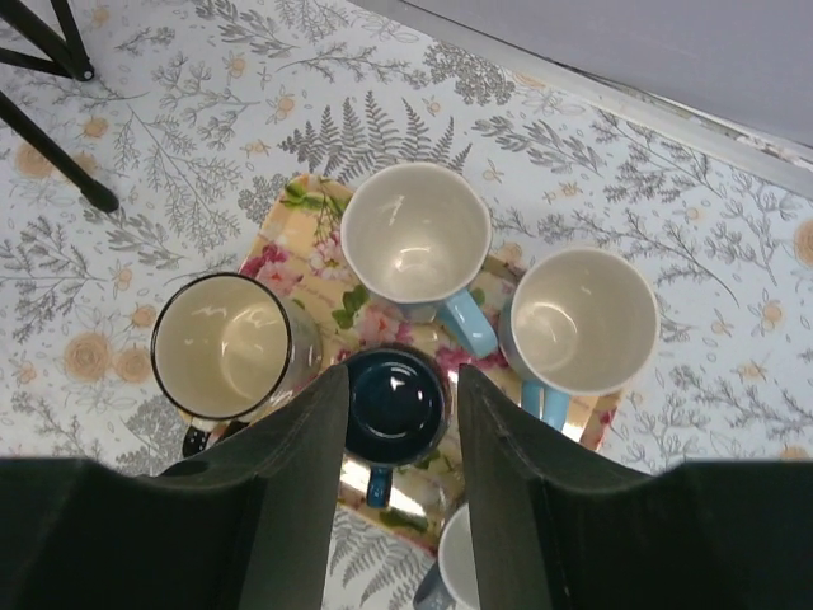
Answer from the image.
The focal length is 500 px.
1. How much approach distance remains between the fingertips and the light blue cup at column 416, row 225?
~16.1 centimetres
2. Is the floral tray at column 295, row 257 beyond where the jaws end up after a 10 centimetres advance along their pointing direction?
Yes
3. Teleop check — nudging the hand 10 centimetres forward, would it still be short of the black tripod at column 69, row 62?
Yes
